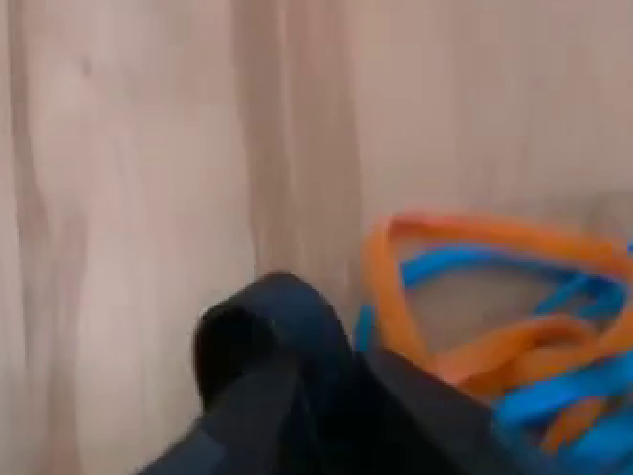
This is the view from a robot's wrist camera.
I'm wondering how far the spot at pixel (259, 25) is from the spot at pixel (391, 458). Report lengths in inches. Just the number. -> 3.7
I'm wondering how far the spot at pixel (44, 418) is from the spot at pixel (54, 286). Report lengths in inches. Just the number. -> 1.0
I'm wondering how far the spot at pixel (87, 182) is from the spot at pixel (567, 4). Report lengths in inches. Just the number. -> 4.5
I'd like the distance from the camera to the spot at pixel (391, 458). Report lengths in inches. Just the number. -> 3.2
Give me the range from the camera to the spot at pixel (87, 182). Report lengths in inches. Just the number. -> 4.9
